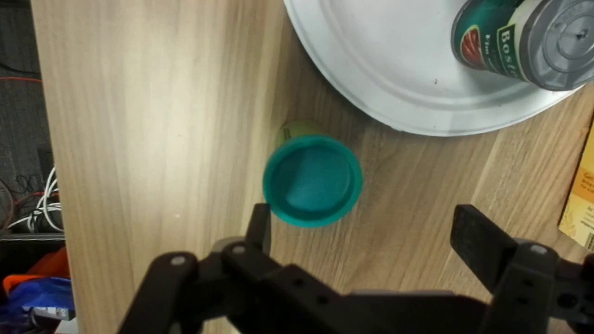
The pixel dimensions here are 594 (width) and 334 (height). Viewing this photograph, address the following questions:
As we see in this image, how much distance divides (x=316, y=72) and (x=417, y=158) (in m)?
0.09

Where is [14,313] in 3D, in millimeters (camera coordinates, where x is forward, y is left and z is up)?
(1119, 935, -475)

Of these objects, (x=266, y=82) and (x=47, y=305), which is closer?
(x=266, y=82)

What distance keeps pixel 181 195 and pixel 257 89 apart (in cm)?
8.8

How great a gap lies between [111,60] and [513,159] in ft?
0.87

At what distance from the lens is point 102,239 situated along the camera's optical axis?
237 mm

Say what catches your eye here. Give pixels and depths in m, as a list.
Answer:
- white plate (385,60): 0.196 m
- teal-lidded green tub (313,180): 0.174 m
- table (153,116): 0.204 m
- dark green can (492,44): 0.164 m

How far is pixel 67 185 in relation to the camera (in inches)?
8.59

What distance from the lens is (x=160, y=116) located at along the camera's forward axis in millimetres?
205

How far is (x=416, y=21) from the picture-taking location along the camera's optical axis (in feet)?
0.63

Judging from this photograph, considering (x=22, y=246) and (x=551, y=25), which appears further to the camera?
(x=22, y=246)

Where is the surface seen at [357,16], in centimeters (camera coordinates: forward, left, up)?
(18.7, -3.2, 8.4)

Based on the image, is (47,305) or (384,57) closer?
(384,57)

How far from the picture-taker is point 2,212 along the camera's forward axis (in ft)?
4.55

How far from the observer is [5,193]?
4.441ft

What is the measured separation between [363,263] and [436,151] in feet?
0.33

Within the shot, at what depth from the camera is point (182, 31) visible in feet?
0.61

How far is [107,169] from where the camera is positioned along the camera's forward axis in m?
0.22
